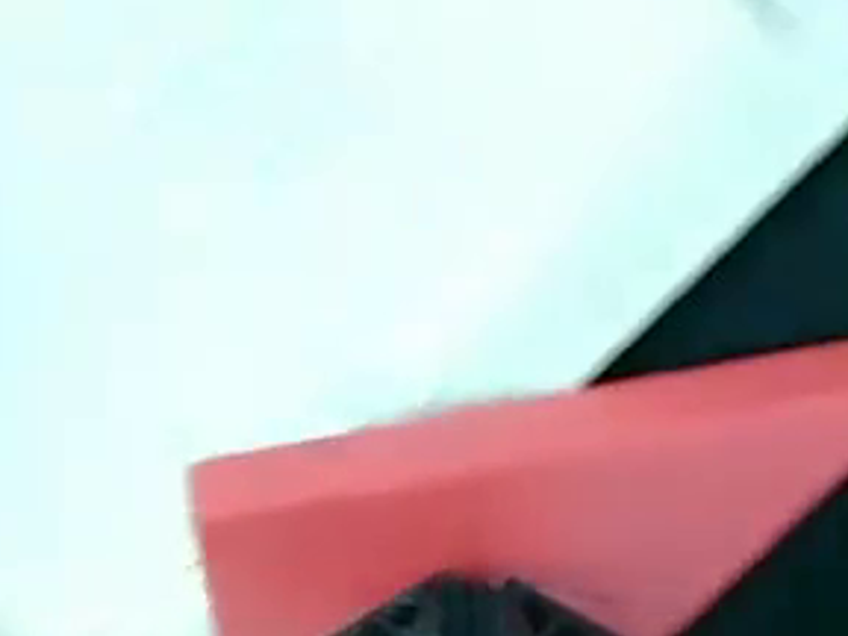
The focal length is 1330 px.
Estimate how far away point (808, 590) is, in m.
0.139
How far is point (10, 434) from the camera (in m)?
0.130
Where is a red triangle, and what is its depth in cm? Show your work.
Location: (613, 469)
Edges: (210, 591), (842, 478)
Size in the image = √((842 − 210)² + (591 − 478)²) = 642 px
Real size ≈ 6.2 cm
Depth = focal length × real size / size in the image = 1330 × 6.2 / 642 = 12.8 cm
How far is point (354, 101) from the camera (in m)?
0.120
